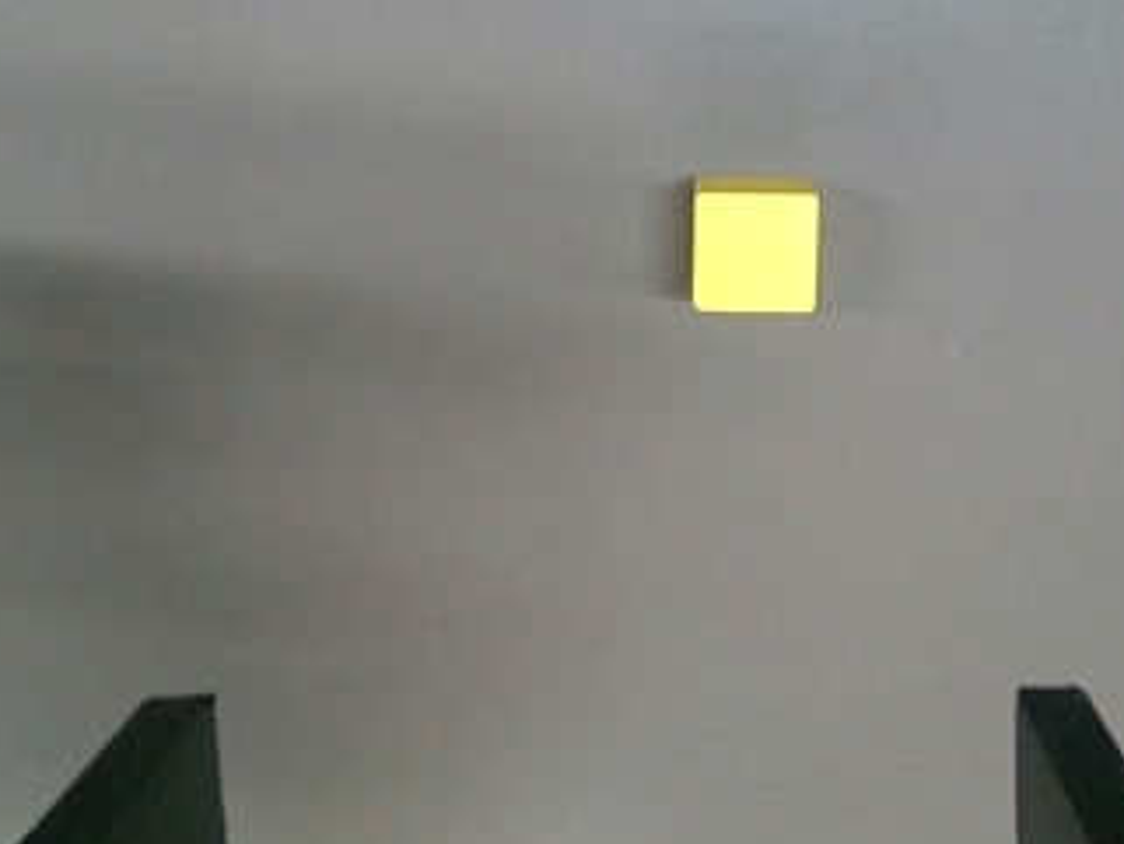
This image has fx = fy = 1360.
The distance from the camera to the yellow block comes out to 21.7in.
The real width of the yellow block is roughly 2.0in.
